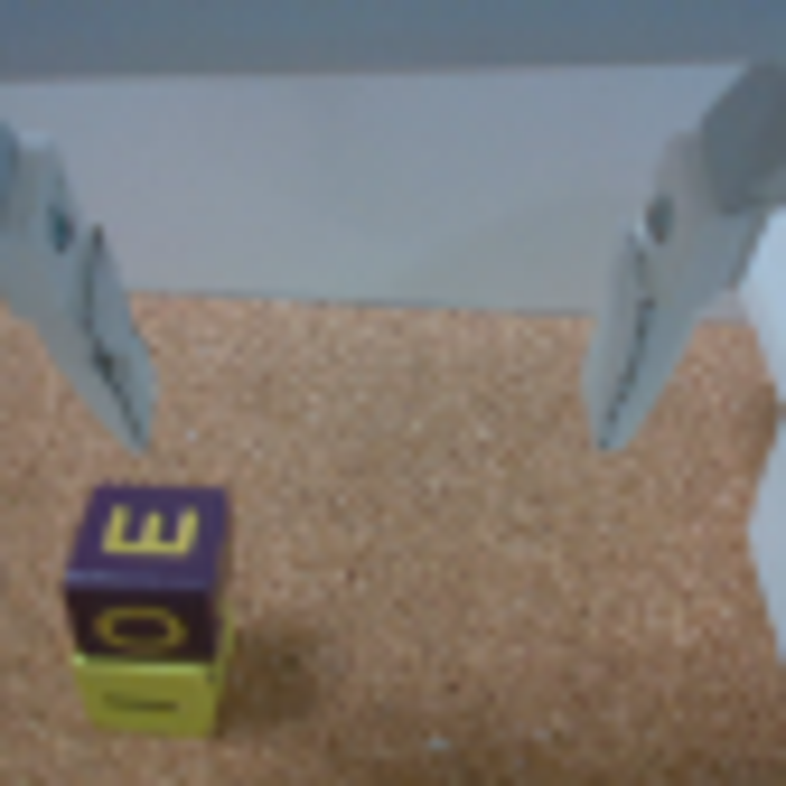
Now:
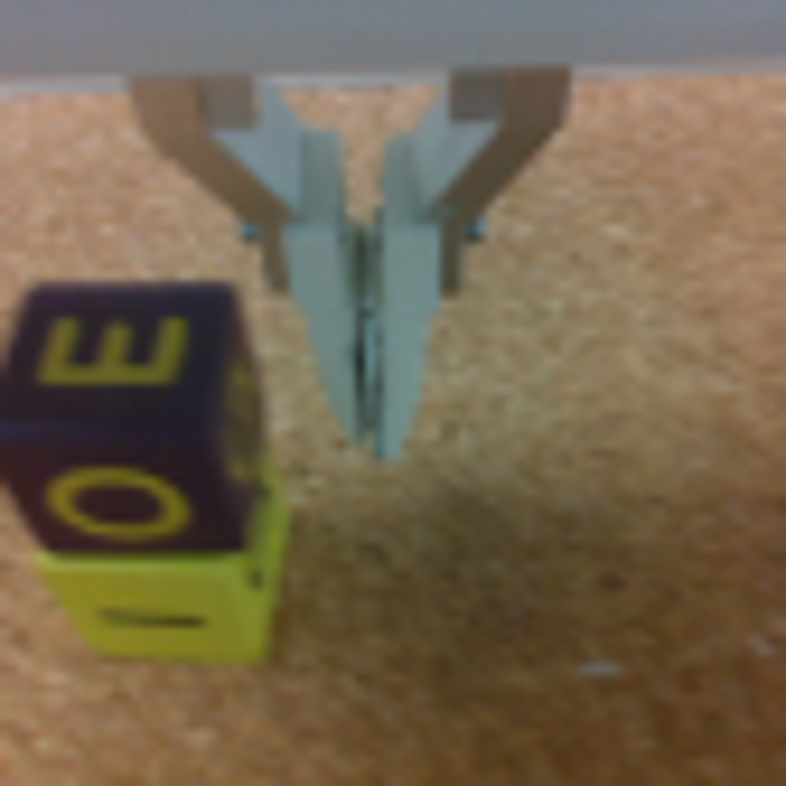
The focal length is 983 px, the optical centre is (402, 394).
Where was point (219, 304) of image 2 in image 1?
[217, 500]
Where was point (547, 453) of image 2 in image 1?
[418, 595]
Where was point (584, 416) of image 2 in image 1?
[446, 570]
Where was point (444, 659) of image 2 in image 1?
[337, 737]
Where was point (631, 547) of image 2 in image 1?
[467, 665]
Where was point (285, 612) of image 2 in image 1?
[231, 700]
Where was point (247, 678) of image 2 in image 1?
[203, 744]
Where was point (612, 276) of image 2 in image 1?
[475, 466]
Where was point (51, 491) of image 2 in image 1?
[100, 618]
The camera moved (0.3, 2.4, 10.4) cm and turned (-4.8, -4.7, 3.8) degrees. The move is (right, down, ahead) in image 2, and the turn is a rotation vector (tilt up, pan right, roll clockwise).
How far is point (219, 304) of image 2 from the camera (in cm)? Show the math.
In image 1: (217, 500)
Lens distortion: small
Corrected for the turn = (217, 500) rotated by (4.8, 4.7, -3.8) degrees = (305, 426)
Disparity in y = 426 - 304 = 122 px
Pixels from centre = 426 - 394 = 32 px
Depth = (focal length · move down - pixels from centre · move ahead) / disparity = (983 · 2.4 - 32 · 10.4) / 122 = (2359.2 - 332.8) / 122 = 2026.4 / 122 = 16.6 cm
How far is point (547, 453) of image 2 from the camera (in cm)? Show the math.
In image 1: (418, 595)
Lens distortion: small
Corrected for the turn = (418, 595) rotated by (4.8, 4.7, -3.8) degrees = (509, 507)
Disparity in y = 507 - 453 = 54 px
Pixels from centre = 507 - 394 = 113 px
Depth = (focal length · move down - pixels from centre · move ahead) / disparity = (983 · 2.4 - 113 · 10.4) / 54 = (2359.2 - 1175.2) / 54 = 1184 / 54 = 21.9 cm
